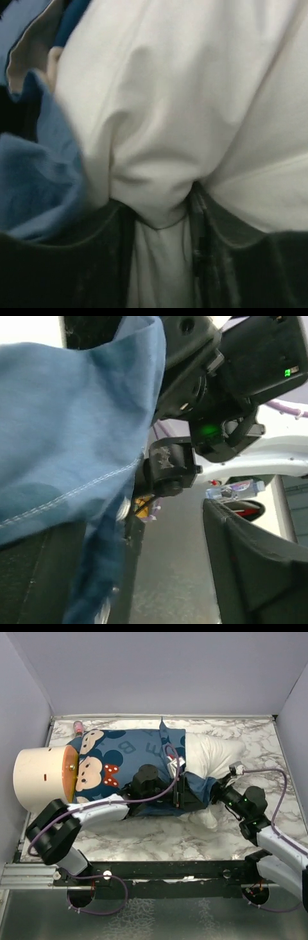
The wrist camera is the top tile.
From where the picture was taken, the point at (306,160) is about 0.108m away.
From the look of it, the pillowcase at (32,173) is 0.102m from the camera.
The pillow at (225,96) is at a depth of 0.107m.
From the viewpoint of this photo, the point at (260,160) is 0.117m away.
The pillow at (225,96) and the pillowcase at (32,173) sit about 0.084m from each other.
